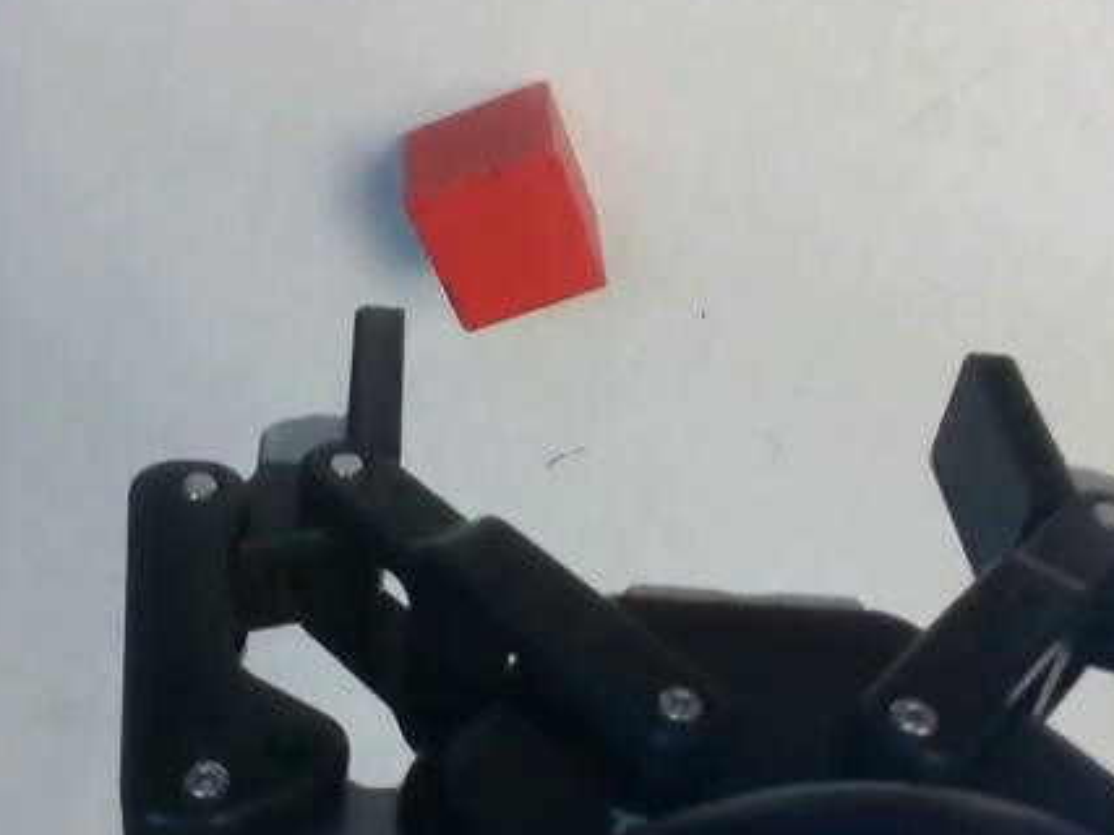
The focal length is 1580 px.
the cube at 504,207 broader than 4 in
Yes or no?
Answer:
no
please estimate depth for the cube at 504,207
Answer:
around 47.4 cm
